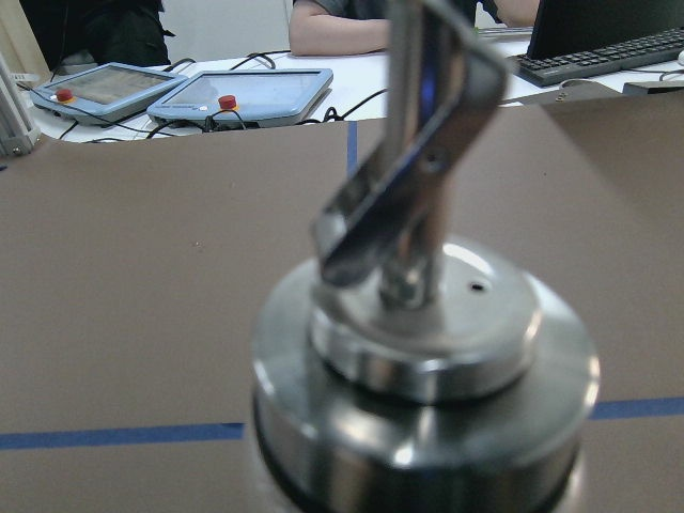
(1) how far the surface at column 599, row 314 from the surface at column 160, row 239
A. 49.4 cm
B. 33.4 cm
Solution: B. 33.4 cm
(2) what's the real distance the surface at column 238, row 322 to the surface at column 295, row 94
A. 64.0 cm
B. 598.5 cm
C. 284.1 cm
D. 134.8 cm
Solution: A. 64.0 cm
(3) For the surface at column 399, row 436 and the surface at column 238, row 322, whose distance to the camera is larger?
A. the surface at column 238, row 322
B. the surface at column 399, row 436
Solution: A. the surface at column 238, row 322
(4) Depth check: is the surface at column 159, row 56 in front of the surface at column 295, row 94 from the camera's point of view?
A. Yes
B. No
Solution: B. No
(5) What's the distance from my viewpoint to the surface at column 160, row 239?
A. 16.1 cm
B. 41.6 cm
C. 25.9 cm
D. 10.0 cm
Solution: B. 41.6 cm
